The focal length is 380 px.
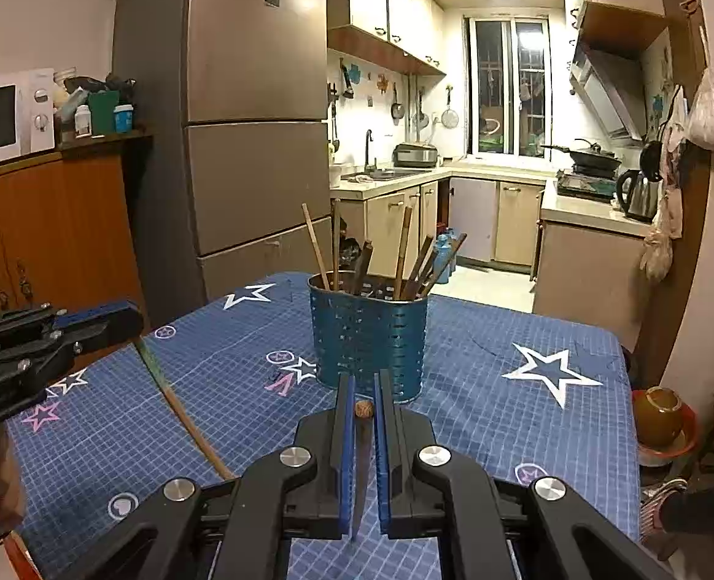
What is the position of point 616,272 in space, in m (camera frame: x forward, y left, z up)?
(1.238, -1.020, 0.066)

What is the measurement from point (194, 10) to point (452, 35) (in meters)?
2.881

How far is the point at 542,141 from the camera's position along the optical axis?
9.486 feet

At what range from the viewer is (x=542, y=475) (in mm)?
326

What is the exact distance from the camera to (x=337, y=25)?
161.6 centimetres

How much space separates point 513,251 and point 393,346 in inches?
105.88

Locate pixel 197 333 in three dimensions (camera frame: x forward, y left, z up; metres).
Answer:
(0.631, 0.283, -0.078)

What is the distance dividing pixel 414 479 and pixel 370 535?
26.5 centimetres

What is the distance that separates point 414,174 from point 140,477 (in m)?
2.372

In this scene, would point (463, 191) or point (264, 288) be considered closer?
point (264, 288)

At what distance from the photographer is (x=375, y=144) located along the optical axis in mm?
2773

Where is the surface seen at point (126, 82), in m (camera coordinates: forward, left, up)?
(0.892, 0.729, 0.647)

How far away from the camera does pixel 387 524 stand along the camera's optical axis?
0.223 ft

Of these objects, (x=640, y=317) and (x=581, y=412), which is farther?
(x=640, y=317)

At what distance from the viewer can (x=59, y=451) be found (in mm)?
331

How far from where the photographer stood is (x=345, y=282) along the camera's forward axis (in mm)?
501

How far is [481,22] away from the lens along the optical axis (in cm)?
265.6

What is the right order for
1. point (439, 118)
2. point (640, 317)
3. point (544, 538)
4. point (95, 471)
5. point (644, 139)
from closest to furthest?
point (544, 538), point (95, 471), point (640, 317), point (644, 139), point (439, 118)

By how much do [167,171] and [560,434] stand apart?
3.483 feet

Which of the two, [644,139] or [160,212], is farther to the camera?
[644,139]

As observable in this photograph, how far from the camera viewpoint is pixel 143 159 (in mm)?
990

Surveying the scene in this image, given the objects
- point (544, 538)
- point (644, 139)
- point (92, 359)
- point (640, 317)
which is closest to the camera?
point (544, 538)

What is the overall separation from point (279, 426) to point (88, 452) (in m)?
0.249
